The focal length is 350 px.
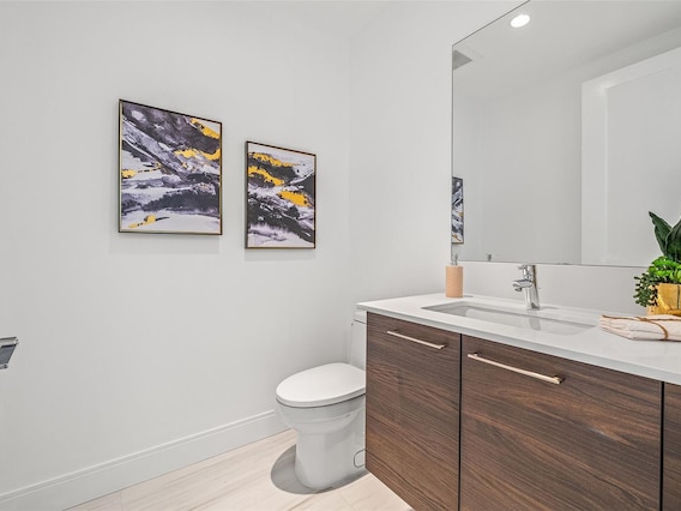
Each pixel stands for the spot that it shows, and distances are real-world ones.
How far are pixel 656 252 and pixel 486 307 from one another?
0.57 metres

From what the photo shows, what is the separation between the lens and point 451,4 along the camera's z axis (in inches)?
67.9

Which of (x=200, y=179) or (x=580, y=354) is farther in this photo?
(x=200, y=179)

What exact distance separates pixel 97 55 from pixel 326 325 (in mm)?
1865

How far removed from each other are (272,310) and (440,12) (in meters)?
1.86

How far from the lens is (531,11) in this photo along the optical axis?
4.66 feet

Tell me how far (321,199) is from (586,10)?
1.57 meters

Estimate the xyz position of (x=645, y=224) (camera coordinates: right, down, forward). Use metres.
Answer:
(1.01, -0.10, 1.14)

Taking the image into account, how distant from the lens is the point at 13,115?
1.38 metres

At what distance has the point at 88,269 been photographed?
154 cm

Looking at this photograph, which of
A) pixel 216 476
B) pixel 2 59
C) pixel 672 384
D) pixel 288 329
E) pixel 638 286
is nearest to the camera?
pixel 672 384

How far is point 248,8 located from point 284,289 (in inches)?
64.7

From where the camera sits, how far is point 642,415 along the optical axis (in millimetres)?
693

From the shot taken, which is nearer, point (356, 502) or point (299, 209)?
point (356, 502)

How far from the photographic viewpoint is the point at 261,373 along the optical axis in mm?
2047

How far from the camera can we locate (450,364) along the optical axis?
108 cm

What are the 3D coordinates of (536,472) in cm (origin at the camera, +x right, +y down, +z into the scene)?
(48, 53, 85)

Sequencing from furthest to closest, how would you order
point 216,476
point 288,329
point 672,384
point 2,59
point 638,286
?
1. point 288,329
2. point 216,476
3. point 2,59
4. point 638,286
5. point 672,384

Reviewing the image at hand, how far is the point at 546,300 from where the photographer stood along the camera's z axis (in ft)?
4.58

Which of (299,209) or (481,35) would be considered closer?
(481,35)

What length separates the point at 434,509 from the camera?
43.6 inches

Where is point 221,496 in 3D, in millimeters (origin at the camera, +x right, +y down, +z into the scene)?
(-536, 1081, 1556)

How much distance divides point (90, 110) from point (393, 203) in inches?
61.8
